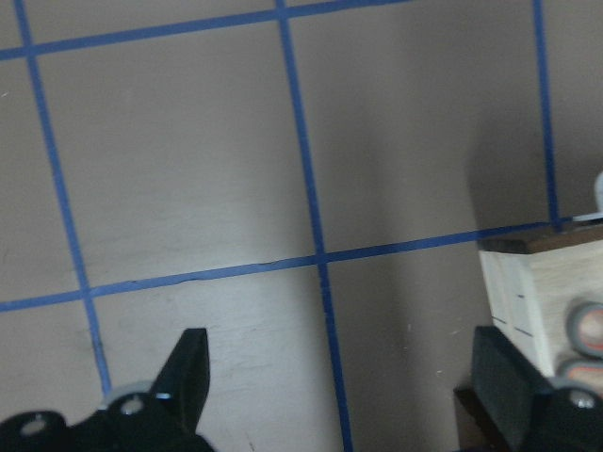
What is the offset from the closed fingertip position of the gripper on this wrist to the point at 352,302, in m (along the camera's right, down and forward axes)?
(0.033, 0.041, 0.292)

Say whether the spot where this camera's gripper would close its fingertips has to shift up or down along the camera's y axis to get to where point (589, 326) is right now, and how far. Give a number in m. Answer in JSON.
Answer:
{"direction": "down", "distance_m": 0.042}

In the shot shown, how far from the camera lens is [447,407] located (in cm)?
47.2

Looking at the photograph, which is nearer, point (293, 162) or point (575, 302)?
point (575, 302)

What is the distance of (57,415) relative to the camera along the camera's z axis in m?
0.095

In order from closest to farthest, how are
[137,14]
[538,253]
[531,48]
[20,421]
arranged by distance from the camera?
[20,421], [538,253], [137,14], [531,48]

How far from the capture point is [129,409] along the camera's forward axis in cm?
9.5

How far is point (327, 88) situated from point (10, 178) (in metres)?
0.311

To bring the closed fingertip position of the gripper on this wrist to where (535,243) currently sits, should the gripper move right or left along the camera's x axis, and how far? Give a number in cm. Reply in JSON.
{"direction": "right", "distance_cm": 16.8}

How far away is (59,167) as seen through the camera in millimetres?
414

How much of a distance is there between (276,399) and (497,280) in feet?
0.825

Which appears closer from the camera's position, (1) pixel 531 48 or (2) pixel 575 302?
(2) pixel 575 302

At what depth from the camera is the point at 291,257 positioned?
44.1 centimetres

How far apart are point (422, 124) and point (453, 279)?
6.35 inches

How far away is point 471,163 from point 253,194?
221mm

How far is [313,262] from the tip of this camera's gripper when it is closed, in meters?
0.284

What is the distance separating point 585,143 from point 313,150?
28.1 centimetres

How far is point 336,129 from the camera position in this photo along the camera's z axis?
43.0 cm

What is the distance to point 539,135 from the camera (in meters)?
0.447

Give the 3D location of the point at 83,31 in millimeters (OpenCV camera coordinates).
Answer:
(-207, -177, 402)

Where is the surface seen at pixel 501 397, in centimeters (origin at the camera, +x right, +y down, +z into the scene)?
(5.3, 4.8, 12.1)

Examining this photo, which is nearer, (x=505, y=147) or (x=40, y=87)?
(x=40, y=87)

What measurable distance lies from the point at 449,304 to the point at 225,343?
0.234 m

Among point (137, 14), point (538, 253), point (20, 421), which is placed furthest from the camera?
point (137, 14)

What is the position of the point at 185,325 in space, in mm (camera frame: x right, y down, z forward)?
(-124, 101, 441)

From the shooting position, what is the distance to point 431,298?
17.99 inches

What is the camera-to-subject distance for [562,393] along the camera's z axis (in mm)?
99
